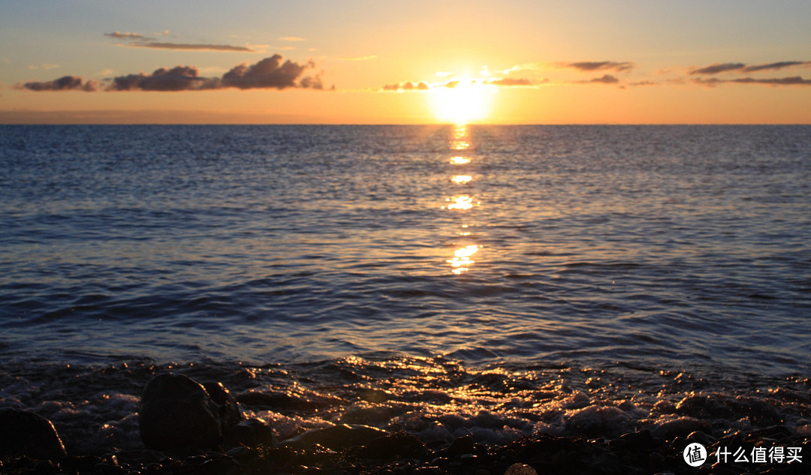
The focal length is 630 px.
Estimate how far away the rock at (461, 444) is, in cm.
661.3
